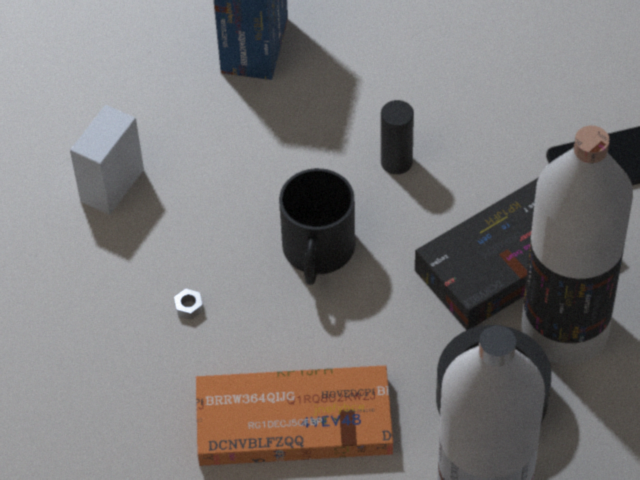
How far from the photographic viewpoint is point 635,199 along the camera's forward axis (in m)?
2.135

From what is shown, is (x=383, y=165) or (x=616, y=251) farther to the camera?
(x=383, y=165)

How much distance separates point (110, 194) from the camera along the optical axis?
211.8 cm

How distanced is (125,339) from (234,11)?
37.2cm

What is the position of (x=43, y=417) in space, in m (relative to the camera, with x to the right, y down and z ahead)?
(-0.272, 0.175, 2.002)

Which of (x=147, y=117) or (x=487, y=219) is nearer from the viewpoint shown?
(x=487, y=219)

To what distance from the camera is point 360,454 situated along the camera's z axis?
1965mm

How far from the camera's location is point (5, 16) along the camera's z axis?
7.546 ft

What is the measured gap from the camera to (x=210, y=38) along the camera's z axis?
2274 millimetres

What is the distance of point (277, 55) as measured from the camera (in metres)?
2.249

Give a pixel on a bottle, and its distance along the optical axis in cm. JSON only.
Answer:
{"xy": [576, 250], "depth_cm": 185.9}

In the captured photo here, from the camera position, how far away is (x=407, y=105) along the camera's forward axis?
210.5cm

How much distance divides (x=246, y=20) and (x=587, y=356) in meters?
0.510

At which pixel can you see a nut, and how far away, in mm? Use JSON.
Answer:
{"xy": [190, 310], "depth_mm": 2053}

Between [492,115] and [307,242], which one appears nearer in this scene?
[307,242]

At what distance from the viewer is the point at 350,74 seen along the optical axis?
88.20 inches

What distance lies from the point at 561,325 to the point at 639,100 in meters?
0.358

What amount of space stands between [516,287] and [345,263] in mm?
180

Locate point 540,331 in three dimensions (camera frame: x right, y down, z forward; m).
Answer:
(0.216, 0.090, 1.993)
